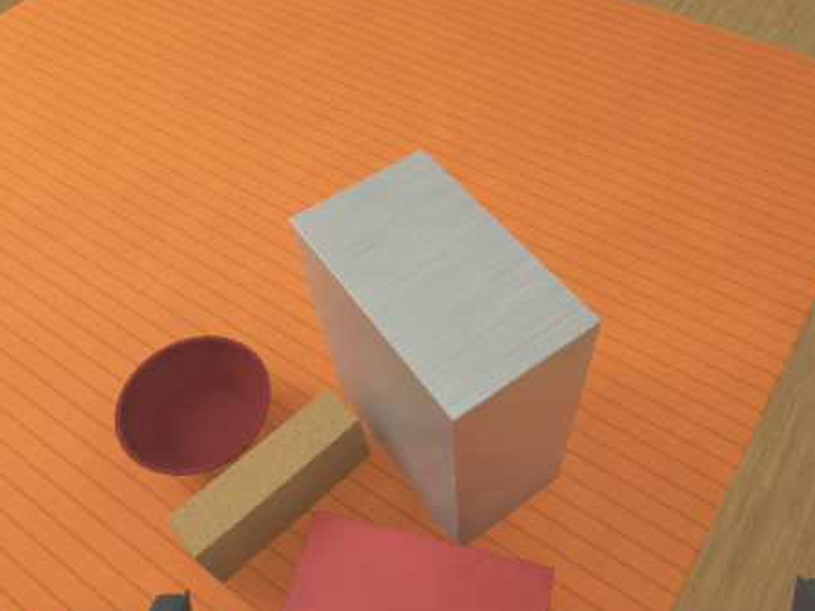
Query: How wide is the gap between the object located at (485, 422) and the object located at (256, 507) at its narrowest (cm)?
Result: 1.0
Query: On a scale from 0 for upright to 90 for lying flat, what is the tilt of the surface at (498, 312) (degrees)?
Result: 90
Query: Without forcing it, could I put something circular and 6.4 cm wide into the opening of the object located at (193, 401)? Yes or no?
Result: yes
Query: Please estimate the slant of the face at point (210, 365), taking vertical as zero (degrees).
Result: 35
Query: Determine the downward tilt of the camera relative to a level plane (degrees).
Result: 55
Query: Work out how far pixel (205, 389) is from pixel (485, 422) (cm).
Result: 29.9
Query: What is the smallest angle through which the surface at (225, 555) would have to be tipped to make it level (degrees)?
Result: 90
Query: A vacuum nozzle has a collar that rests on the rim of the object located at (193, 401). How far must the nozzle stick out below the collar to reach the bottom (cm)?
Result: 3.7
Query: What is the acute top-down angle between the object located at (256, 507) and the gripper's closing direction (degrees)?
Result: 42
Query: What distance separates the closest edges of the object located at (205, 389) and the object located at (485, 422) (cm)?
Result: 4.8
